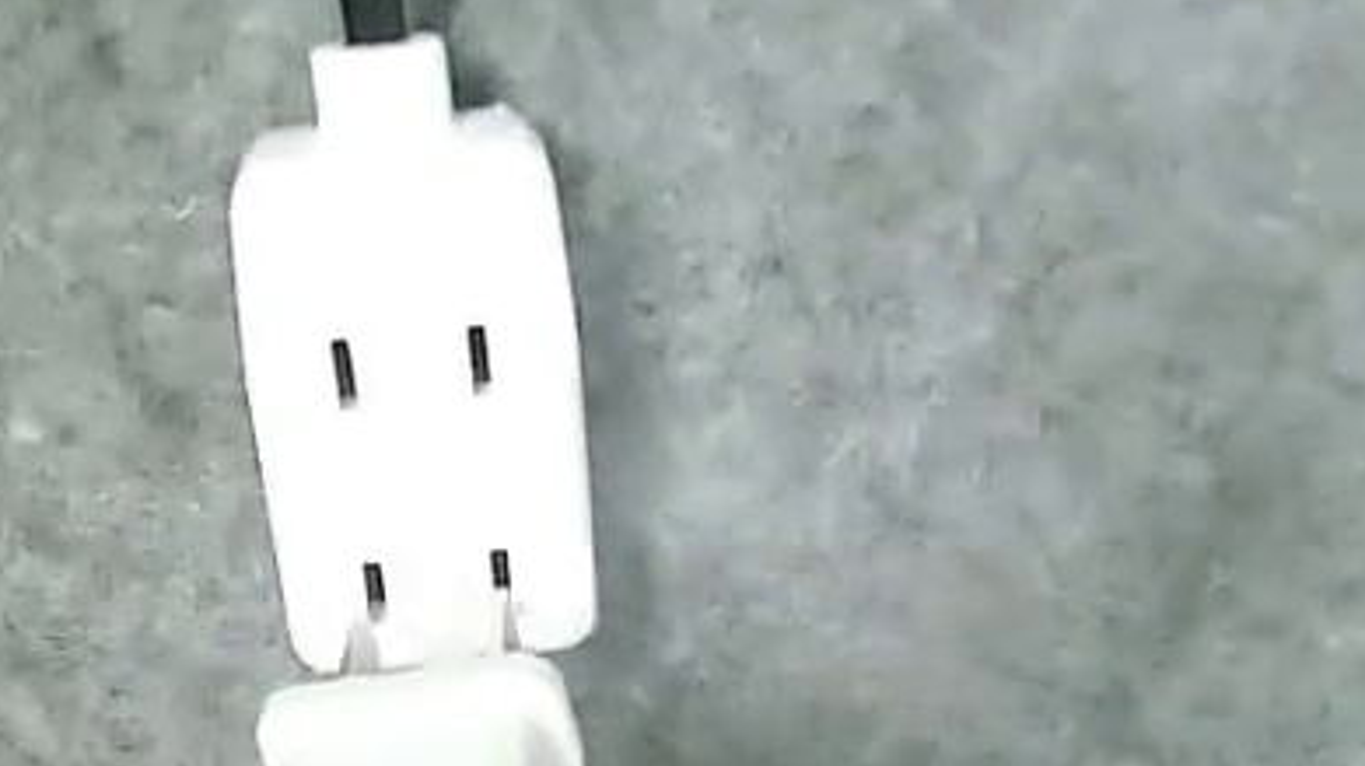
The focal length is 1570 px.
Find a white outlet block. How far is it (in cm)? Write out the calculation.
Position in the image: (397, 232)
Endpoints: (248, 370), (575, 332)
Span in the image = √((575 − 248)² + (370 − 332)²) = 329 px
Physical span ≈ 2.9 cm
Distance = focal length × physical span ÷ span in the image = 1570 × 2.9 ÷ 329 = 13.8 cm
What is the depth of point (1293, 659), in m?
0.178
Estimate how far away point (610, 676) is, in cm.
17.7
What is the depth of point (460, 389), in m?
0.142
